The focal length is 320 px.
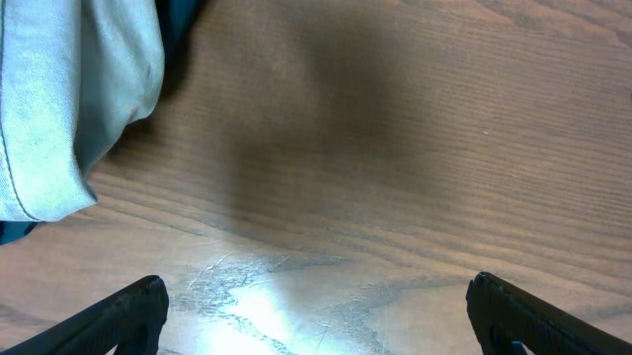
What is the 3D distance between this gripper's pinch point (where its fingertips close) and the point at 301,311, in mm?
116

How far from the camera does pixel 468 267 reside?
0.690 feet

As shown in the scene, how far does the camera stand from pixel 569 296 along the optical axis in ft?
0.70

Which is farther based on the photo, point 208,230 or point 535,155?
point 535,155

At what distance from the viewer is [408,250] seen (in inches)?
8.20

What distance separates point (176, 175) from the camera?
202mm

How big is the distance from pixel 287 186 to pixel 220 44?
4.10 inches

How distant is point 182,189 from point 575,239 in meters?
0.27

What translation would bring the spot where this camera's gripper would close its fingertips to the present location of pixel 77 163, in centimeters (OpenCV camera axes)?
(-9.6, -4.0, 3.2)

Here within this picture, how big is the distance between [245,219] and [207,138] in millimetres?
57

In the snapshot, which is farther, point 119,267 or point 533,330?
point 119,267

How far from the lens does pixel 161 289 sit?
93 millimetres

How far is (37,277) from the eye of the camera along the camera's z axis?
19.0cm

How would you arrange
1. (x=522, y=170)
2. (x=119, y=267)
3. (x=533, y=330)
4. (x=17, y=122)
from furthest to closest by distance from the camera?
1. (x=522, y=170)
2. (x=119, y=267)
3. (x=17, y=122)
4. (x=533, y=330)

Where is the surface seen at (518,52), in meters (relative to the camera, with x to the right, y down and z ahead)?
(0.144, -0.090, 0.227)

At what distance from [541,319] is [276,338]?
16.4 centimetres

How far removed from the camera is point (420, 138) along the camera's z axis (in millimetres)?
216

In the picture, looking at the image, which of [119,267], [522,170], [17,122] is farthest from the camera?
[522,170]

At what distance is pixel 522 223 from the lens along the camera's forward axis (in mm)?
216

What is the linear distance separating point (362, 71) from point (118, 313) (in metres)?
0.19

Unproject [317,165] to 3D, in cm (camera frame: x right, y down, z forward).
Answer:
(0.0, -0.9, 20.9)

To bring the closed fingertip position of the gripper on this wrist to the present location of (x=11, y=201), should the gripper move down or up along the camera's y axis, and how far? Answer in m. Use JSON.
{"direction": "up", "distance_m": 0.025}

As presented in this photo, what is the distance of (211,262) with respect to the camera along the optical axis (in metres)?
0.20

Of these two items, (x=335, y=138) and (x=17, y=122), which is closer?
(x=17, y=122)

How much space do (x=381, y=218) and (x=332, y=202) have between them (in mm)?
34

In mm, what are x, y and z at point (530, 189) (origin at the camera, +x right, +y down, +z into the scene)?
(146, 8, 219)

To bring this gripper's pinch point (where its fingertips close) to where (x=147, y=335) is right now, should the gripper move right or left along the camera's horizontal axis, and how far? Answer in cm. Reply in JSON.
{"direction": "left", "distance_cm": 4.5}
